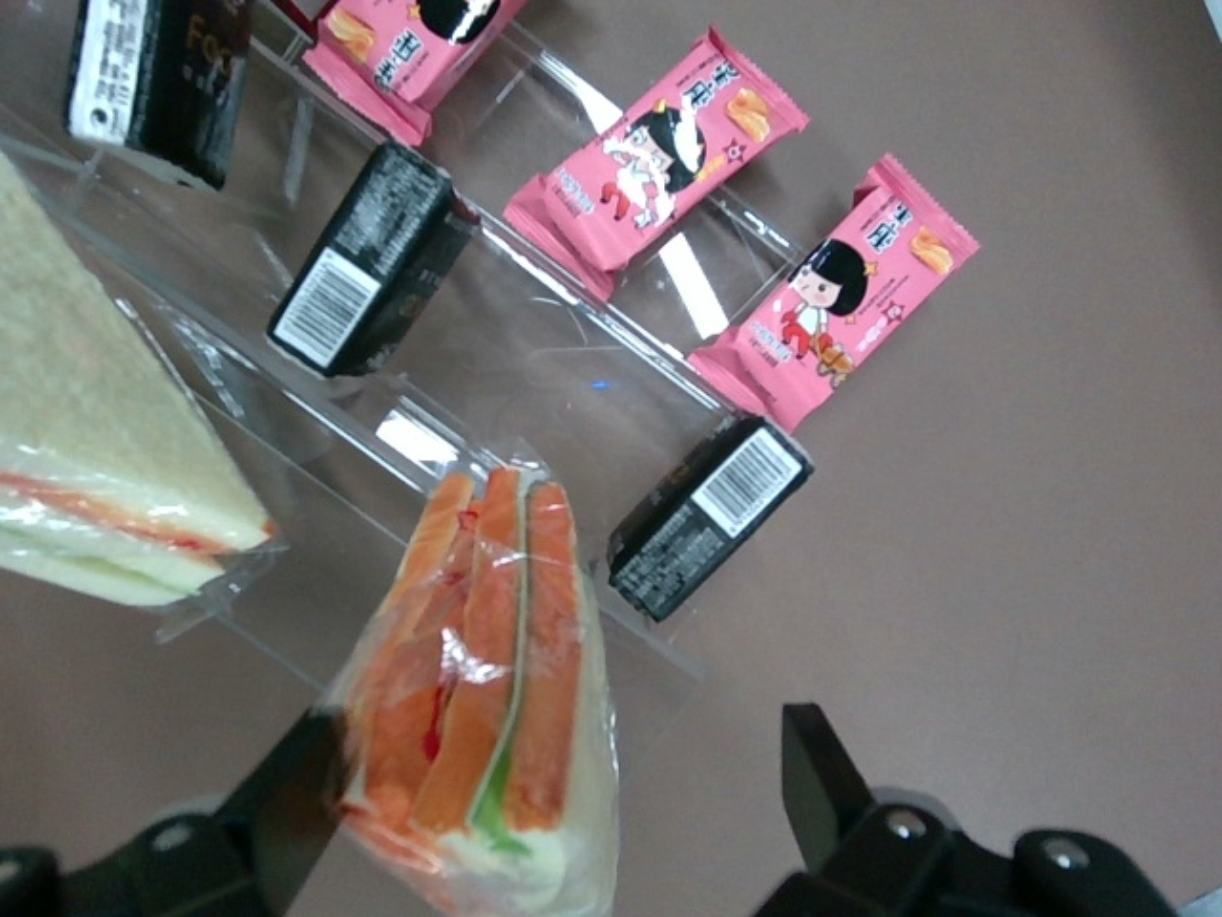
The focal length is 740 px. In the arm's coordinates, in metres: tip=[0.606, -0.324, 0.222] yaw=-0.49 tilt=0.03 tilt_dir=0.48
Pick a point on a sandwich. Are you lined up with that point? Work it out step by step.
Sandwich: at (487, 690)
Where the gripper would land: (573, 712)
Offset right in the image ≈ -0.018 m
Offset up in the image ≈ 0.006 m
Image right, in the arm's axes = (cos(yaw), sin(yaw)) = (cos(-0.49), sin(-0.49)) = (0.882, -0.471)
Image up, in the arm's axes = (-sin(yaw), cos(yaw)) = (0.471, 0.882)
Move = offset right * image right + offset up * image up = -0.018 * (0.882, -0.471) + 0.006 * (0.471, 0.882) = (-0.013, 0.014) m
Goal = tip + move = (0.606, -0.324) + (-0.013, 0.014) = (0.593, -0.310) m
Distance to move = sqrt((-0.013)^2 + 0.014^2) = 0.019 m
Lined up (within 0.02 m)? 0.019 < 0.02, so yes
